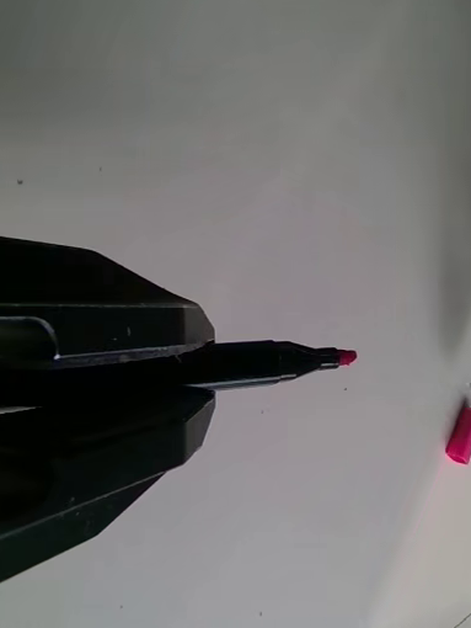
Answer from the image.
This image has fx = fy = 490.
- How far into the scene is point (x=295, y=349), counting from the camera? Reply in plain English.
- Roughly 9.9 centimetres from the viewpoint.
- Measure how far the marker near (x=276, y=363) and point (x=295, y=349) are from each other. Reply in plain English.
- I get 0.6 centimetres.
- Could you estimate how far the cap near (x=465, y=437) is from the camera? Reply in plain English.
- Maybe 29.2 centimetres.
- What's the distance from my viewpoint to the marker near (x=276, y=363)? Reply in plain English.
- Close to 9.6 centimetres.
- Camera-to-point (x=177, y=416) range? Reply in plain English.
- Roughly 7.3 centimetres.
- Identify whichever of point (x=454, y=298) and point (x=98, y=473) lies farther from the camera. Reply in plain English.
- It would be point (x=454, y=298).
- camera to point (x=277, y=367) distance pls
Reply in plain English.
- About 9.6 centimetres.
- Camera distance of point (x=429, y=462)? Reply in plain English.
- Roughly 28.5 centimetres.
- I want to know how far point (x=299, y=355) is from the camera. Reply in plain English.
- The camera is 9.9 centimetres from point (x=299, y=355).
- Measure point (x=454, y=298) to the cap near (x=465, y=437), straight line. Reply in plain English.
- Straight line: 8.3 centimetres.
